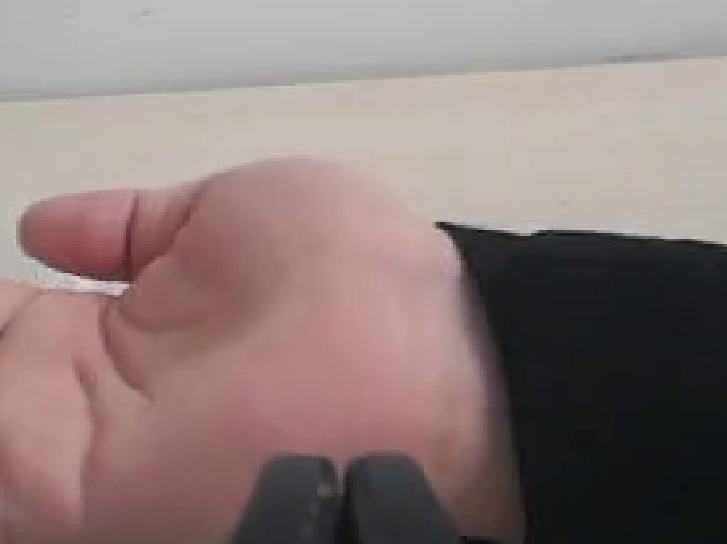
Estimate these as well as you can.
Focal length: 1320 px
> How much depth separates the spot at (x=626, y=320) from the spot at (x=564, y=100)?
a. 24.4 centimeters
b. 43.7 centimeters
c. 13.6 centimeters
d. 7.6 centimeters
b
> How much depth separates the spot at (x=347, y=226) from the spot at (x=315, y=127)?
a. 42.4 centimeters
b. 77.3 centimeters
a
> Taking depth into account, what's the distance between the spot at (x=505, y=427) and the spot at (x=347, y=226)?
a. 1.6 centimeters
b. 4.3 centimeters
c. 2.6 centimeters
d. 7.0 centimeters
b
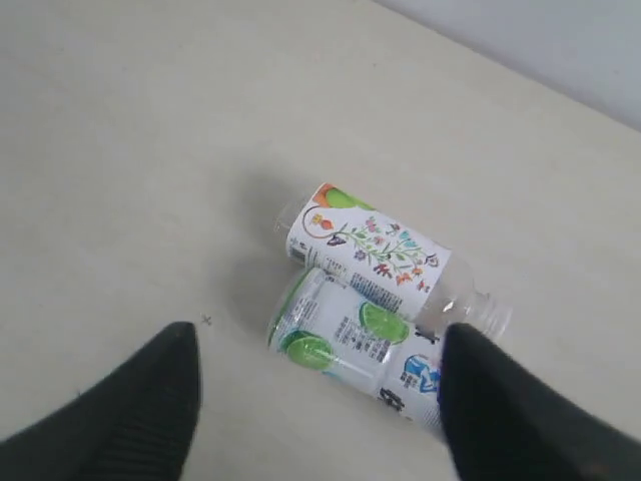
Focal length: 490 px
> How much depth separates the white cap at (x=494, y=316) from the spot at (x=221, y=175)?
a. 5.2 centimeters
b. 9.9 centimeters
b
> How much depth separates the spot at (x=315, y=245) from the spot at (x=181, y=233)?
a. 4.5 centimeters
b. 6.5 centimeters
b
> Taking depth into account, what's the distance between the white cap at (x=494, y=316) and the spot at (x=121, y=249)?
a. 17.7 centimeters
b. 30.5 centimeters
b
